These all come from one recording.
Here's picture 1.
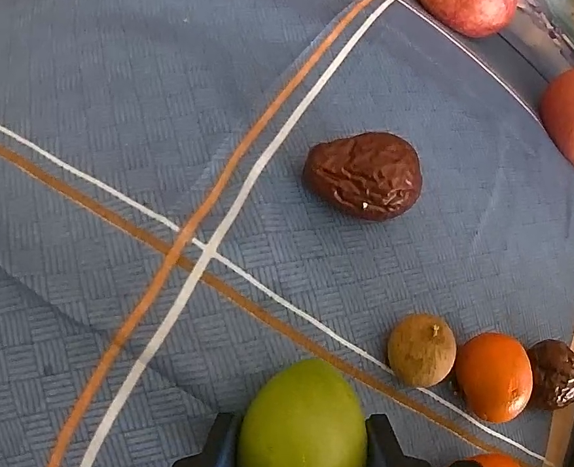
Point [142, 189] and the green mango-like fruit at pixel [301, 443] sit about 9.6 centimetres from each other.
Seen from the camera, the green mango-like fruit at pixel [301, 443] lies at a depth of 9.2 centimetres.
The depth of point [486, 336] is 13.9 centimetres.
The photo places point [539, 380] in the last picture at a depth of 14.7 centimetres.
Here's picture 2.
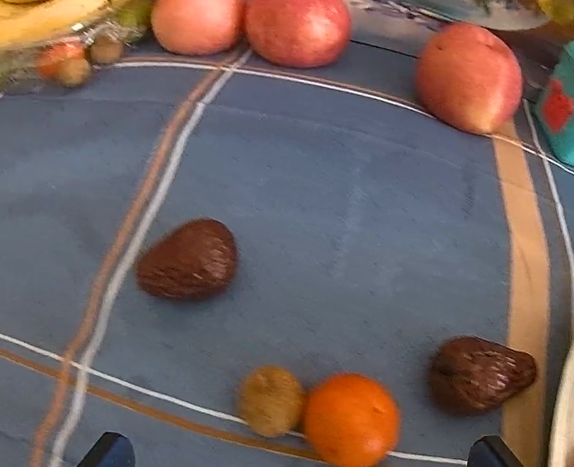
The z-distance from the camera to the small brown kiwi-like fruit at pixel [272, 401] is 13.4 centimetres.
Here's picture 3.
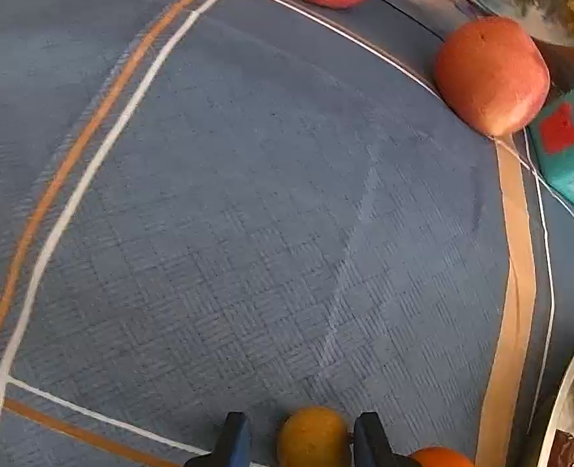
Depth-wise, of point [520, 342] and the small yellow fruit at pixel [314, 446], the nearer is the small yellow fruit at pixel [314, 446].
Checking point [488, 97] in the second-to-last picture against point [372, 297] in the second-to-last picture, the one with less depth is point [372, 297] in the second-to-last picture.
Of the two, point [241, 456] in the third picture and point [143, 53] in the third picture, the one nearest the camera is point [241, 456] in the third picture.
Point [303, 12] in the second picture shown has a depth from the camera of 24.7 centimetres.
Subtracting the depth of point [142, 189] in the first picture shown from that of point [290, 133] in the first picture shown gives 2.9 centimetres.
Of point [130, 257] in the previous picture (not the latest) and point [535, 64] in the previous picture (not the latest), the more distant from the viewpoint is point [535, 64] in the previous picture (not the latest).
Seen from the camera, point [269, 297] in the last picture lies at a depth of 13.6 centimetres.
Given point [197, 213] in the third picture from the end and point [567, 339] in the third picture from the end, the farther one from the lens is point [567, 339] in the third picture from the end.
